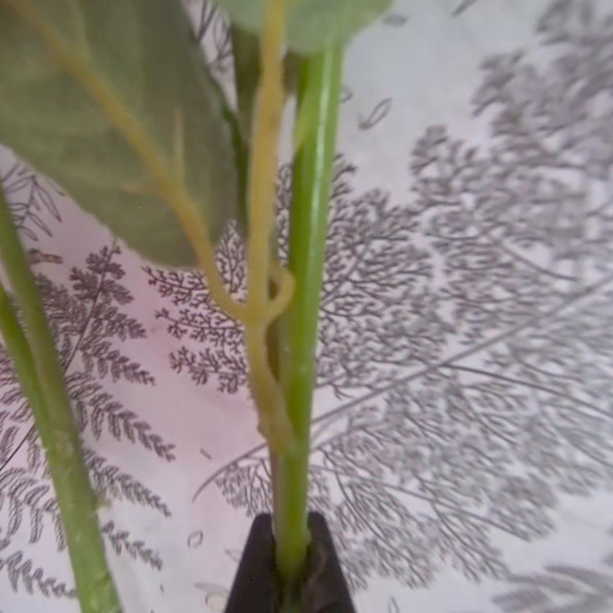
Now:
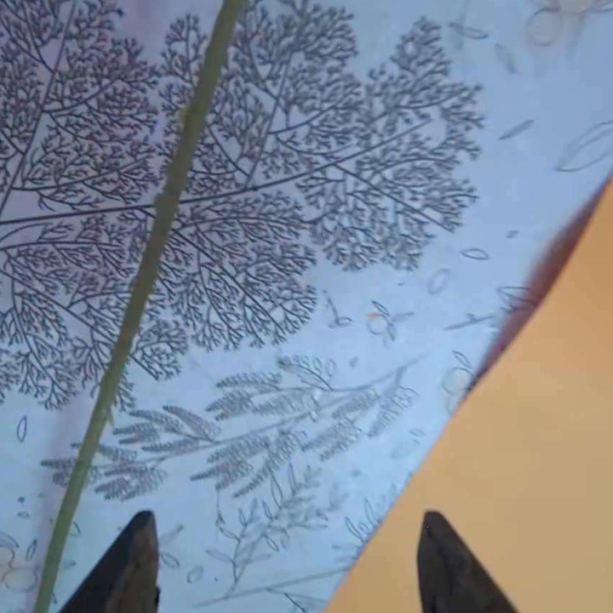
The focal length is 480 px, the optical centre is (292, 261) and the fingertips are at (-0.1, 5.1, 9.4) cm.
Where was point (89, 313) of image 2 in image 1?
[424, 487]
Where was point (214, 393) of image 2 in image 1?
[609, 543]
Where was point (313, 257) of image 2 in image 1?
out of view
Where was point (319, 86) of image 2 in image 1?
out of view
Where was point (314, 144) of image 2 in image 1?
out of view
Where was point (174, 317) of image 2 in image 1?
[527, 469]
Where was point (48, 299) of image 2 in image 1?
[377, 483]
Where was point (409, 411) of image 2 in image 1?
out of view
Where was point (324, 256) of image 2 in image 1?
out of view
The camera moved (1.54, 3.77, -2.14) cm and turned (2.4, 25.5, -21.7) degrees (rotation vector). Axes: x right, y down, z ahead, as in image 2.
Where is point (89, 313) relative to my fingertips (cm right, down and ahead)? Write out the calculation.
In image 1: (424, 487)
Lens distortion: small
Corrected for the turn = (424, 487) rotated by (-2.4, -25.5, 21.7) degrees = (111, 509)
Shift in y = 509 - 313 = 196 px
Pixels from centre = 509 - 261 = 248 px
Depth = (focal length × move down - pixels from centre × move ahead) / shift = (480 × 3.77 - 248 × (-2.14)) / 196 = (1809.6 - (-530.72)) / 196 = 2340.32 / 196 = 11.9 cm
Right of the camera = (x - centre x) × depth / focal length = (89 - 292) × 11.9 / 480 = -5.0 cm
Down from the camera = (y - centre y) × depth / focal length = (313 - 261) × 11.9 / 480 = 1.3 cm
Offset = (right, down, depth) - fingertips = (-5.0, 1.3, 11.9) - (-0.1, 5.1, 9.4) = (-4.9, -3.8, 2.5) cm
Would closing now pinch that exact spot? no
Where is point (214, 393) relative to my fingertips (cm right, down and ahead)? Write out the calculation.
In image 1: (609, 543)
Lens distortion: small
Corrected for the turn = (609, 543) rotated by (-2.4, -25.5, 21.7) degrees = (257, 585)
Shift in y = 585 - 393 = 192 px
Pixels from centre = 585 - 261 = 324 px
Depth = (focal length × move down - pixels from centre × move ahead) / shift = (480 × 3.77 - 324 × (-2.14)) / 192 = (1809.6 - (-693.36)) / 192 = 2502.96 / 192 = 13.0 cm
Right of the camera ≈ -2.1 cm
Down from the camera ≈ 3.3 cm
Offset = (right, down, depth) - fingertips = (-2.1, 3.3, 13.0) - (-0.1, 5.1, 9.4) = (-2.0, -1.8, 3.6) cm
Would closing now pinch that exact spot? no
